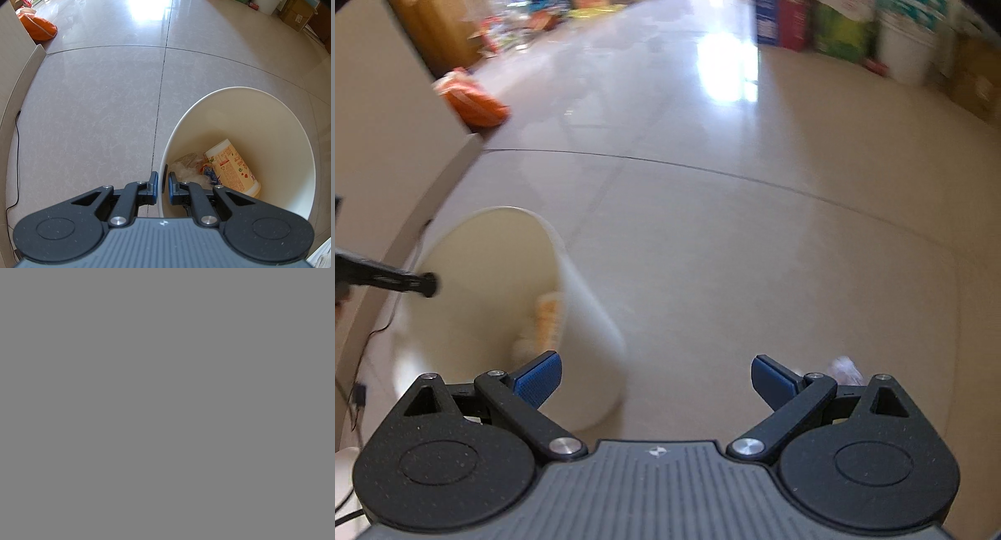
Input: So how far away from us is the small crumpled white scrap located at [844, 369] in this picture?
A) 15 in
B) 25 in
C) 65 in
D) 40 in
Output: A) 15 in
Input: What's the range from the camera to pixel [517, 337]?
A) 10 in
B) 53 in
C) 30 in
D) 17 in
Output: D) 17 in
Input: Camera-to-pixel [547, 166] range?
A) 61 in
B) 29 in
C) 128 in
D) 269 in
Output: B) 29 in
